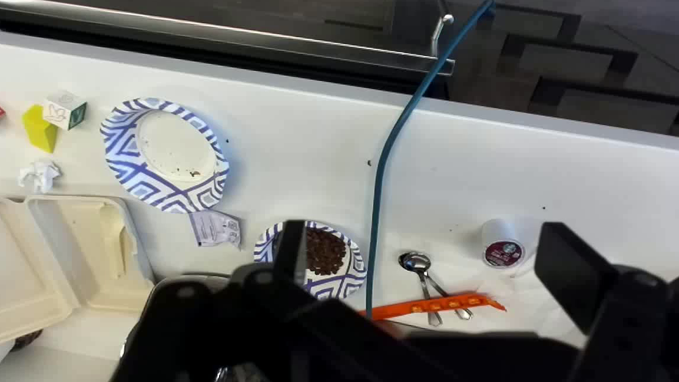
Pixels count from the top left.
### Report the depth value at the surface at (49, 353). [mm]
807 millimeters

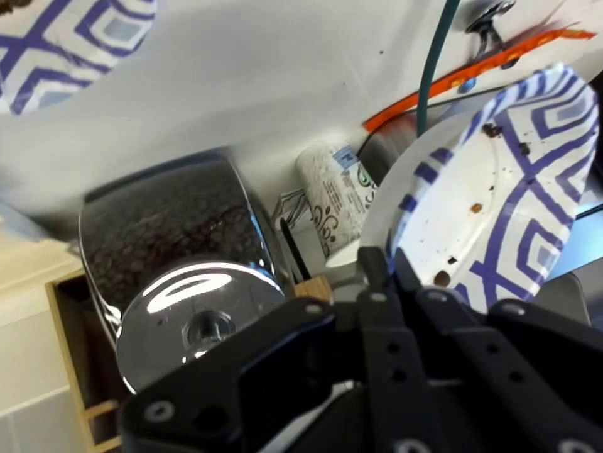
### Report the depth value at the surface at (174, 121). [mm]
343 millimeters

